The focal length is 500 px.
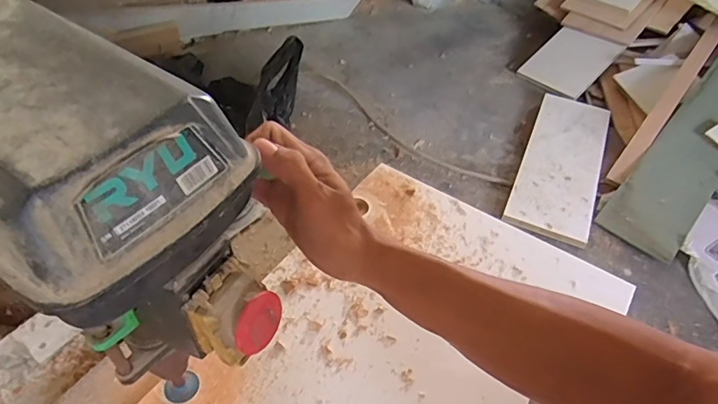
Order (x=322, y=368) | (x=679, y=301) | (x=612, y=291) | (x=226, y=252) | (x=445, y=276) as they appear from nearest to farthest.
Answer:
(x=226, y=252) → (x=445, y=276) → (x=322, y=368) → (x=612, y=291) → (x=679, y=301)

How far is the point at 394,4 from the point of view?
65.93 inches

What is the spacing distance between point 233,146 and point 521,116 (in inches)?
42.85

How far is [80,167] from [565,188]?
1.008m

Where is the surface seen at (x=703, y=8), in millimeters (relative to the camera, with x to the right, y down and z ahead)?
(885, -496, 1288)

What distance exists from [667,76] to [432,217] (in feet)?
2.895

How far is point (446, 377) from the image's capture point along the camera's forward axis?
53.8 centimetres

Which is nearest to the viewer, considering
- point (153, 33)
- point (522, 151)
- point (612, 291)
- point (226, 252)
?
point (226, 252)

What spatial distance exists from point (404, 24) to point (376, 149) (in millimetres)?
656

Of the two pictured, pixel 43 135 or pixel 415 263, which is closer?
pixel 43 135

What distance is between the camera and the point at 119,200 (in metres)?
0.250

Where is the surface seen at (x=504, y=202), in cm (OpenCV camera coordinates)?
(31.1, 0.1, 107.0)

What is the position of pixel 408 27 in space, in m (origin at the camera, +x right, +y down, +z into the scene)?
(0.160, -0.559, 1.610)

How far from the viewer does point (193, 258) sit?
0.975 feet

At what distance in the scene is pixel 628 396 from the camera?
33.6 centimetres

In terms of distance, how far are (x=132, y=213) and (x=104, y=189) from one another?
0.018 m

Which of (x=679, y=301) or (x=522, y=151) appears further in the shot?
(x=522, y=151)

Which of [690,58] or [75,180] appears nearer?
[75,180]

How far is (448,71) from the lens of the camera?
1.423 m

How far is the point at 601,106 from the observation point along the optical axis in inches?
50.70

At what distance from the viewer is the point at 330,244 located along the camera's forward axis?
0.359m

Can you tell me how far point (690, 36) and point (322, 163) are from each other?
53.28 inches

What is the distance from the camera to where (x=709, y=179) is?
42.56 inches
